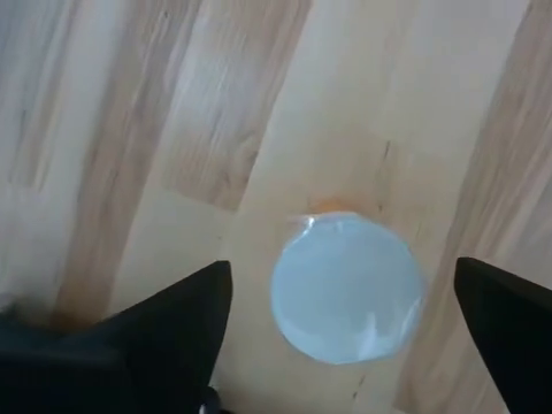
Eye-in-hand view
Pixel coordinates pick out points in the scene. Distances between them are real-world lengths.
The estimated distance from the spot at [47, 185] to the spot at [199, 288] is 0.13 m.
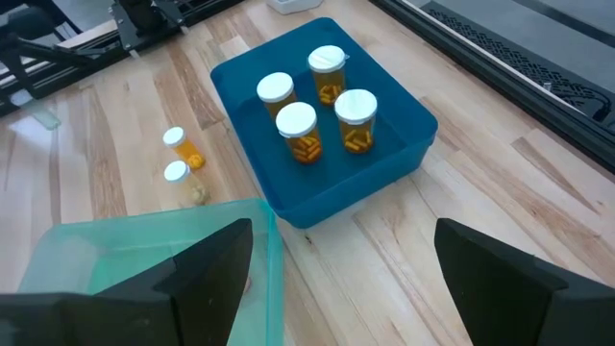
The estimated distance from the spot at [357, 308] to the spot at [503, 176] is 0.21 m.
